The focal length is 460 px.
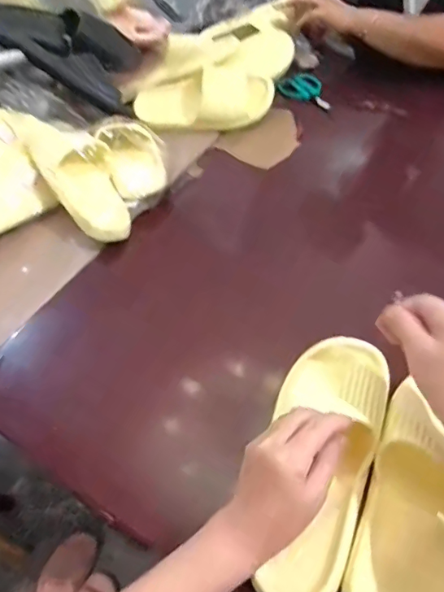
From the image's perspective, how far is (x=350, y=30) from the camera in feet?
3.098

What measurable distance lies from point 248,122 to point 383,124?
10.42 inches

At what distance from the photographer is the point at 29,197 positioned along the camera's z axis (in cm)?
73.4

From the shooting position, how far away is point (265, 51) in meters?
0.920

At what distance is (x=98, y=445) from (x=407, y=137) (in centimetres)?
105.8

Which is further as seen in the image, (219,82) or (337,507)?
(219,82)

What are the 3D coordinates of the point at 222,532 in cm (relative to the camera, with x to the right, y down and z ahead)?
(0.0, 18.8, 36.8)

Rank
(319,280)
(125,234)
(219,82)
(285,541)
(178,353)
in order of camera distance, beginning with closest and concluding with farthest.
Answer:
1. (285,541)
2. (125,234)
3. (219,82)
4. (319,280)
5. (178,353)

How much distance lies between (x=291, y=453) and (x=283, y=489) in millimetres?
28

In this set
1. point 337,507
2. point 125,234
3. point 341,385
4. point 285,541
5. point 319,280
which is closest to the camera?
point 285,541

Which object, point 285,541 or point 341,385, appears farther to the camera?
point 341,385

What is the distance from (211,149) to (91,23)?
0.312m

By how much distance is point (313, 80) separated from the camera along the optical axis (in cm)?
95.0

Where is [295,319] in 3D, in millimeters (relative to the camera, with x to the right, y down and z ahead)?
(207, 65, 1301)

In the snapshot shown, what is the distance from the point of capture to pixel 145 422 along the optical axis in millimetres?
1290

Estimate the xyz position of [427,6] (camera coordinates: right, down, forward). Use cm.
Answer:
(40.6, -57.4, 91.5)

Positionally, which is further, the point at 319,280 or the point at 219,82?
the point at 319,280

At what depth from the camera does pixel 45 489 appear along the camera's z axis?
123.2 cm

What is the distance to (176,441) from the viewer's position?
4.382ft

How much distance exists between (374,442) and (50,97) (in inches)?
32.29

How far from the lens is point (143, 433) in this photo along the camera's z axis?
1291 mm

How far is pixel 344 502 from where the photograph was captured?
41.8cm

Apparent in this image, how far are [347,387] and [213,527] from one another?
19.0cm
